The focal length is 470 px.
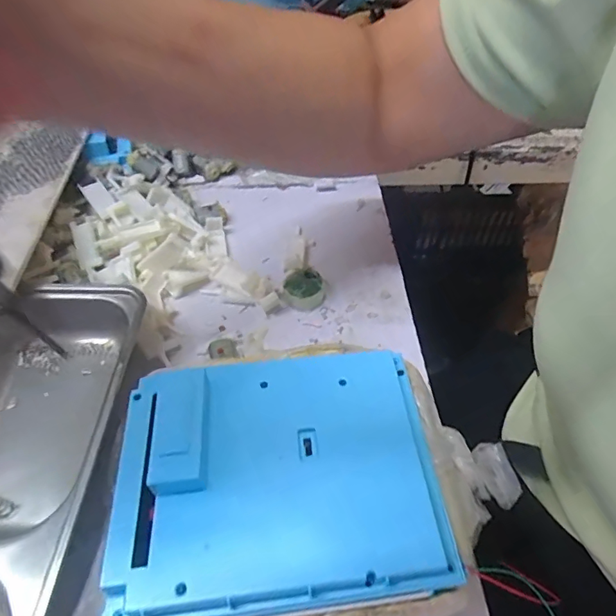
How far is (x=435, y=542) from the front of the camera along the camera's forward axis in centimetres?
21.5

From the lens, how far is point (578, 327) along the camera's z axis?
224mm

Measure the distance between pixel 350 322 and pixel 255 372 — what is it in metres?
0.12

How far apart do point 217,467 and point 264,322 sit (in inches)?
6.12

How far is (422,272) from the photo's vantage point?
1071 mm

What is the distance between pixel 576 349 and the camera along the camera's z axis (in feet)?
0.74

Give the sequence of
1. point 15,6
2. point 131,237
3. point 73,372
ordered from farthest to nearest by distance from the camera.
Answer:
point 131,237, point 73,372, point 15,6

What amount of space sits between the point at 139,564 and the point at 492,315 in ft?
3.18

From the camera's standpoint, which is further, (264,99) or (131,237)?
(131,237)

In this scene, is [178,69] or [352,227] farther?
[352,227]

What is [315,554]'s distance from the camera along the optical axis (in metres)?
0.21

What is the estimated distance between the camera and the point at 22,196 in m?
0.39

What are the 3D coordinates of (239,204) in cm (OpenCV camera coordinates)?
(-6.6, -10.1, 46.5)

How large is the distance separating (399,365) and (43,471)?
0.22 metres

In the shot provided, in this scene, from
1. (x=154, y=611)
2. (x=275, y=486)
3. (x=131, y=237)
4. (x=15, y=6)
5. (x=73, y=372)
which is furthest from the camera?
(x=131, y=237)

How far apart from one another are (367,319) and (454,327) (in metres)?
0.75

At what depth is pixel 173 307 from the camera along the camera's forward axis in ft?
1.24

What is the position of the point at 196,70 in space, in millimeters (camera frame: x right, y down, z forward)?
(-49, -105, 212)

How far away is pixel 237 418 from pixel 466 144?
0.721 ft

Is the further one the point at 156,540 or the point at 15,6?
the point at 156,540

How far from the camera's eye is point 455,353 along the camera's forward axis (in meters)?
1.05

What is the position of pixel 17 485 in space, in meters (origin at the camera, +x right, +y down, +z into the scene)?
(-0.171, 0.105, 0.286)

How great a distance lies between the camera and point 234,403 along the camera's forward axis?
0.26m
